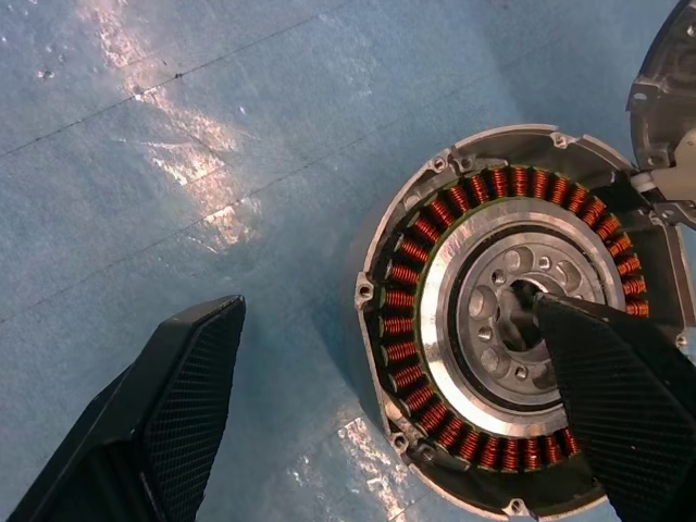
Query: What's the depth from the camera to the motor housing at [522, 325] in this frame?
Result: It's about 10.5cm away.
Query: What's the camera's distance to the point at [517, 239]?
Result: Its depth is about 10.3cm.
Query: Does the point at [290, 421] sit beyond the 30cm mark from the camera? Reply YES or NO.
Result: NO
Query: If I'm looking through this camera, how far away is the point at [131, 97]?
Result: Around 11.4cm.
